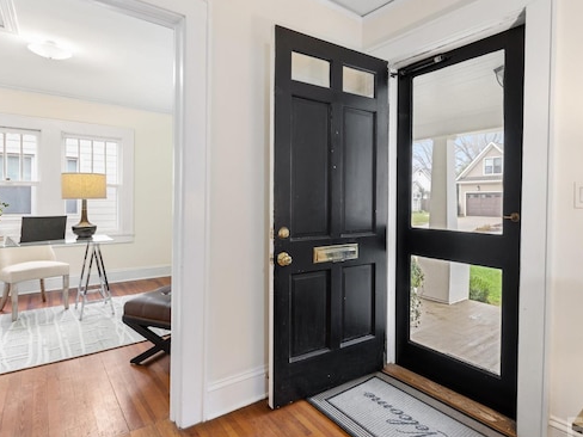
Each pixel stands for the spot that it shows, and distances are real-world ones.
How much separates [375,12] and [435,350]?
2.36 metres

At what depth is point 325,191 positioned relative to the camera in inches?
83.5

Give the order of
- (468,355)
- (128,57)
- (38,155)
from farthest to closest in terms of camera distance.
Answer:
(38,155), (128,57), (468,355)

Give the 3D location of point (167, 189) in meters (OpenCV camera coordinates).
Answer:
(-1.91, -0.47, 5.52)

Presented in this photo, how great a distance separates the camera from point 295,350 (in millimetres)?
2086

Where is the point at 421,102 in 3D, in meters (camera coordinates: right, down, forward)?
(0.88, -0.80, 2.30)

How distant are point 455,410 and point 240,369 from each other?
1.23 m

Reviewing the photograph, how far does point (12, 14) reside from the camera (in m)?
2.53

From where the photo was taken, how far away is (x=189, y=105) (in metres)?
1.80

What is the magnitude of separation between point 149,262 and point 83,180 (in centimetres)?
198

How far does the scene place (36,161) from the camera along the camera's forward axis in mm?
4550

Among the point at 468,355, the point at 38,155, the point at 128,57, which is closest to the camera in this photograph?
the point at 468,355

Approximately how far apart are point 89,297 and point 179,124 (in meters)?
3.51

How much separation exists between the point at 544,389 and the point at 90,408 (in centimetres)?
240

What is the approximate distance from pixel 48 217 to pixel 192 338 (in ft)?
9.24

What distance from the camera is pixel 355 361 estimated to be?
7.57ft

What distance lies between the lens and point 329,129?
2106 mm

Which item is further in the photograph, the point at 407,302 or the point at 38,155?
the point at 38,155

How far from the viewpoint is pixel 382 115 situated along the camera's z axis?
2311 millimetres

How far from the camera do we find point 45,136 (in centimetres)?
451

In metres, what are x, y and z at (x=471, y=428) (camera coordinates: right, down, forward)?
(0.93, 1.08, 1.82)

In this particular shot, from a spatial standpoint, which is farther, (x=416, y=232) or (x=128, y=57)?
(x=128, y=57)

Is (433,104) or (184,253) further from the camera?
(433,104)
